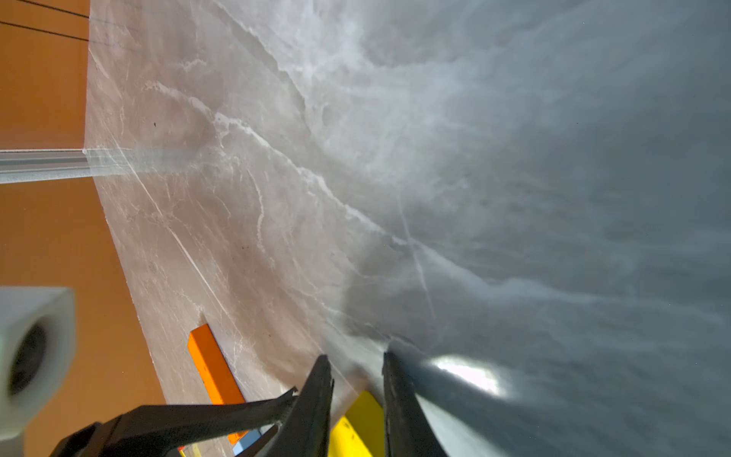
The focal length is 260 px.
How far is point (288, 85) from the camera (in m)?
0.10
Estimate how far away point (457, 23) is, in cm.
6.0
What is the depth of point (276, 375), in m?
0.16
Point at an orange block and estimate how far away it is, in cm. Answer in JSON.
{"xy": [204, 349], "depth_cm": 21.6}
